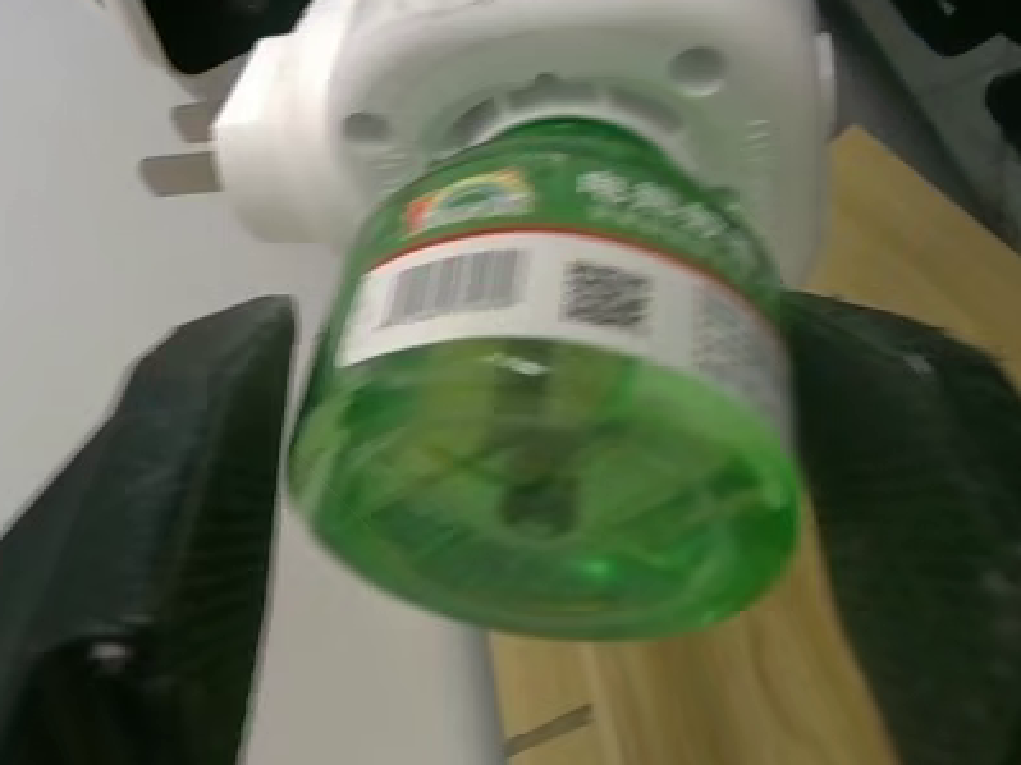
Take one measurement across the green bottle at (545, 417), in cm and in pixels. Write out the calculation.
Actual span ≈ 4.8 cm
Endpoints: (545, 124), (545, 635)
Span in the image = 635 - 124 = 511 px
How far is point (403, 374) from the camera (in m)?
0.08
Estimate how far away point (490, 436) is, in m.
0.08
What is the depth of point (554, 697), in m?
0.48
